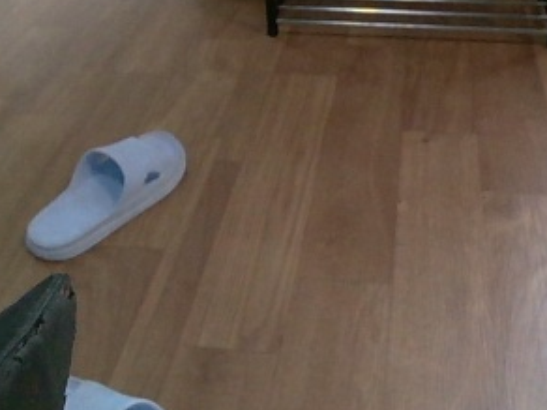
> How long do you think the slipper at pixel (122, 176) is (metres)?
Around 0.225 m, longest side.
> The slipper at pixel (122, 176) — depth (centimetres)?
I'd say 89.3 cm.
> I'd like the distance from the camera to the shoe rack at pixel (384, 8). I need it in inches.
I'd say 57.2 in.
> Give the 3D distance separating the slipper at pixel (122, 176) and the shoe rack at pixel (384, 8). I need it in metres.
approx 0.729 m
